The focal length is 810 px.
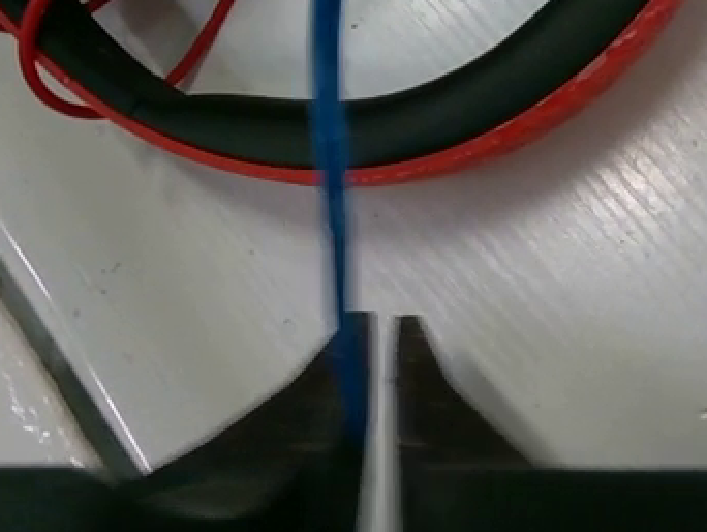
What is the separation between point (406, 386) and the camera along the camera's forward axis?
10.6cm

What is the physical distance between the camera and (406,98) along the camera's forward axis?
0.145m

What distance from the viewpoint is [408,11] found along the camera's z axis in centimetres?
18.1

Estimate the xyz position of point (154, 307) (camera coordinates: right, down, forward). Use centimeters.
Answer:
(-4.8, 1.0, 19.9)

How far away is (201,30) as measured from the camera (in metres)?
0.200

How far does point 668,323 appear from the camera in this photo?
0.517 ft

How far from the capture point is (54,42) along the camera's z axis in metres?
0.168

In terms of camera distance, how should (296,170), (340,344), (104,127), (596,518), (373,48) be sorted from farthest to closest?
(104,127) → (373,48) → (296,170) → (340,344) → (596,518)

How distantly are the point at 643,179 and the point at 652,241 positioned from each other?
0.013 meters

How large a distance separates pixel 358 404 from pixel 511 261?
7.3cm

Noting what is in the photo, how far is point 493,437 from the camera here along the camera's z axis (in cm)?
9.0

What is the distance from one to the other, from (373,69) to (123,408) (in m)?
0.100

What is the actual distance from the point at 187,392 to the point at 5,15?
0.091 meters

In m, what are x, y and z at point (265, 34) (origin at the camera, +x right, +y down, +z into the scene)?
(-0.021, -0.056, 0.194)

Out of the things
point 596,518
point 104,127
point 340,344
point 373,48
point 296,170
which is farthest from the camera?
point 104,127

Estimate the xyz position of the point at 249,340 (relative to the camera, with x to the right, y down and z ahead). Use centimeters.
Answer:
(-2.4, 1.7, 19.0)

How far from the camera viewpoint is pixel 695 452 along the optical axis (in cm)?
15.4

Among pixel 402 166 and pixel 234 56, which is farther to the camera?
pixel 234 56

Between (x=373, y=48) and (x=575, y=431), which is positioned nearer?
(x=575, y=431)

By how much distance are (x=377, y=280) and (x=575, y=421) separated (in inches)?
2.03

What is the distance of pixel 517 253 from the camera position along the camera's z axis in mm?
169

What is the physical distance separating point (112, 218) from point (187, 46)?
0.046m
